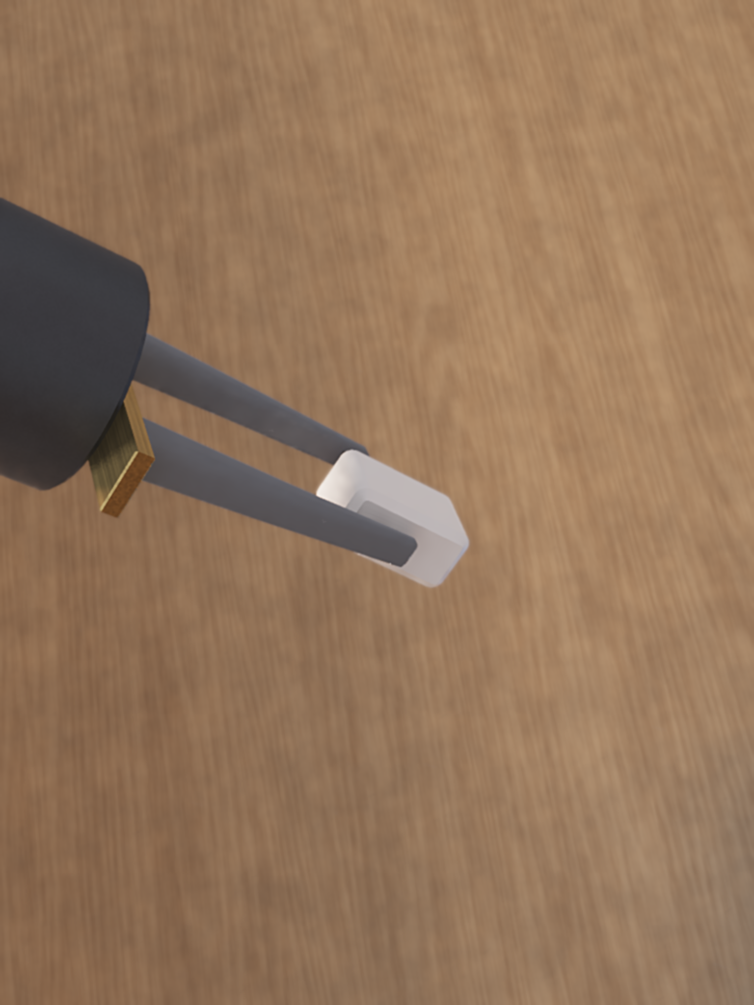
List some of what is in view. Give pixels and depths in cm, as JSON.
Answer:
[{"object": "plug", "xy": [400, 513], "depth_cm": 47.5}]

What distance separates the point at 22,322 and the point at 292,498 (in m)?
0.095

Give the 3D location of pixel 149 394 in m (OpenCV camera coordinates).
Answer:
(-0.296, -0.141, 1.954)

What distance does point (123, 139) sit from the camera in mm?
2144

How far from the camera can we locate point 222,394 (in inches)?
19.33

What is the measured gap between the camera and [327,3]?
7.408 ft

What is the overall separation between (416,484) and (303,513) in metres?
0.065

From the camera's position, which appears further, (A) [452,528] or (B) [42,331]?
(A) [452,528]

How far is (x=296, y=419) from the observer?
50.5 centimetres

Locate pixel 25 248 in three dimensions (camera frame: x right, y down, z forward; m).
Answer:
(-0.094, -0.068, 0.402)

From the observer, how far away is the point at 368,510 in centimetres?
47.2

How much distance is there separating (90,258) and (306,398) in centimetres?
153.2

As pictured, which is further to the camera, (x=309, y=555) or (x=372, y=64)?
(x=372, y=64)

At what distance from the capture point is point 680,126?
2.146 metres

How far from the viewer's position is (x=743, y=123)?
7.046 feet

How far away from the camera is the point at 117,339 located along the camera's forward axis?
411 mm

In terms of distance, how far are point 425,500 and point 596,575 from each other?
136.6 cm
